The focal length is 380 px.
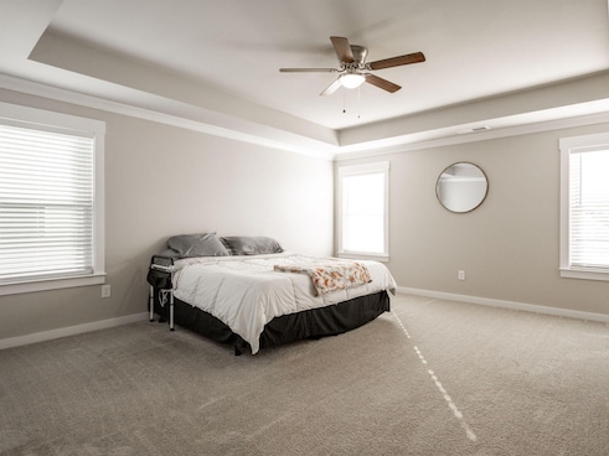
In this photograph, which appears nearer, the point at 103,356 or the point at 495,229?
the point at 103,356

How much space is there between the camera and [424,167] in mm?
5645

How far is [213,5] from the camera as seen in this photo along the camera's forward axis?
8.56ft

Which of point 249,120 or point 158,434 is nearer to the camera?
point 158,434

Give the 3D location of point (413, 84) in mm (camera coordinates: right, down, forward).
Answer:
(1185, -1551, 4044)

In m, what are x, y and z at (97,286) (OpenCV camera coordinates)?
(-2.16, 0.61, 4.02)

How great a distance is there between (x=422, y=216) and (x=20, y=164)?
16.1ft

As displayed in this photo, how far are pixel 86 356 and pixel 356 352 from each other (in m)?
2.27

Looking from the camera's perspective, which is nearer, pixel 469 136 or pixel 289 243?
pixel 469 136

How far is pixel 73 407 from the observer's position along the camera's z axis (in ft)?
7.74

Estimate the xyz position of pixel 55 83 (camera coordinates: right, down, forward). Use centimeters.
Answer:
(-226, -131, 349)

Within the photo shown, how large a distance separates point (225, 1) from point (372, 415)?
2817mm

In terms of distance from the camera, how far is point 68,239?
3.84 m

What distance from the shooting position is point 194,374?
2.82 m

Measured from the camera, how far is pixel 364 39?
305 centimetres

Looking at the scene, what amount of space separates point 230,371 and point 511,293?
377 centimetres

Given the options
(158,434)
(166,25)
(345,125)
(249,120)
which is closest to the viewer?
(158,434)

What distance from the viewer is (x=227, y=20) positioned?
9.19ft

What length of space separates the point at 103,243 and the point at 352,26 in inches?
127

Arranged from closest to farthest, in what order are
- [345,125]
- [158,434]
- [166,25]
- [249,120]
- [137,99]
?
[158,434], [166,25], [137,99], [249,120], [345,125]

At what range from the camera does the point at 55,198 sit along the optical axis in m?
3.74

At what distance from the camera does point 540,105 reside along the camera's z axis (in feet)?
13.4

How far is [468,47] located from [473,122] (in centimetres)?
159
